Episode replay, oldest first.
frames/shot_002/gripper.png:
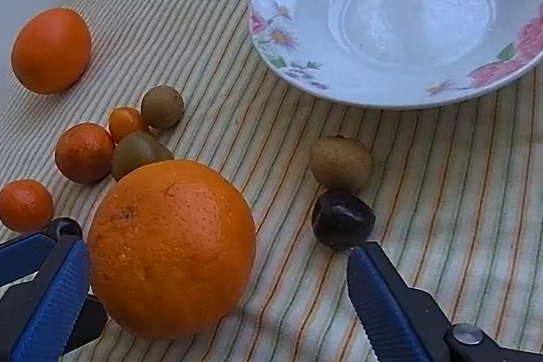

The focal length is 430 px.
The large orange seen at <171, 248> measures 63 mm across.
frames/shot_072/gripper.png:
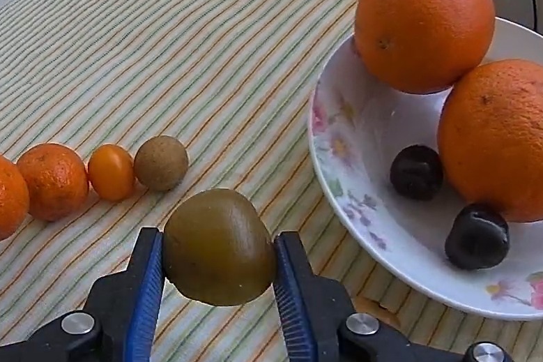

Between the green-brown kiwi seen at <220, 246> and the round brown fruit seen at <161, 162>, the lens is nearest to the green-brown kiwi.
